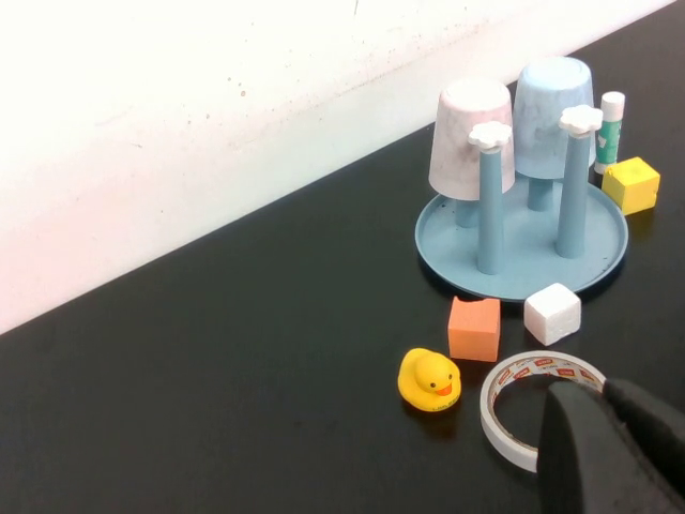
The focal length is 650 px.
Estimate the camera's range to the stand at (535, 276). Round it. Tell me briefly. It's about 0.57m away.
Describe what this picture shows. A blue rack holding two upside-down cups stands on a dark table by a white wall, with a glue stick, colored cubes, a rubber duck and a roll of tape nearby, and part of a dark gripper at the lower right.
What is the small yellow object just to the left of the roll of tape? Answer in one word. Duck
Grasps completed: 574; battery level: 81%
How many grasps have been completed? 574 grasps have been completed.
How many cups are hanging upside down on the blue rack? Two cups
